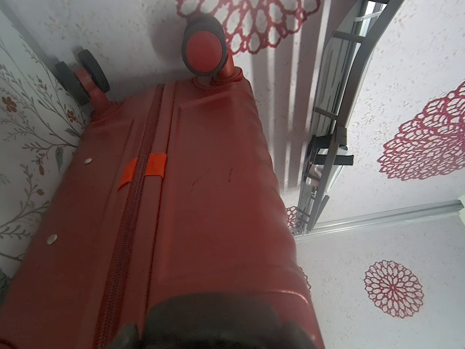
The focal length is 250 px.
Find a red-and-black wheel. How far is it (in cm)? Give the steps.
Location: (205, 40)
Edge pixels: (181, 45), (226, 45)
Size in pixels = 226 − 181 = 45 px
Actual size ≈ 5.4 cm
Distance from the camera = focal length × actual size / size in pixels = 250 × 5.4 / 45 = 30.0 cm
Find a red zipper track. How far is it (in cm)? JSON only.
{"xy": [111, 306], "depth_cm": 16.8}
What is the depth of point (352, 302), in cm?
81.0
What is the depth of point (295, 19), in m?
0.320
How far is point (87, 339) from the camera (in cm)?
15.8
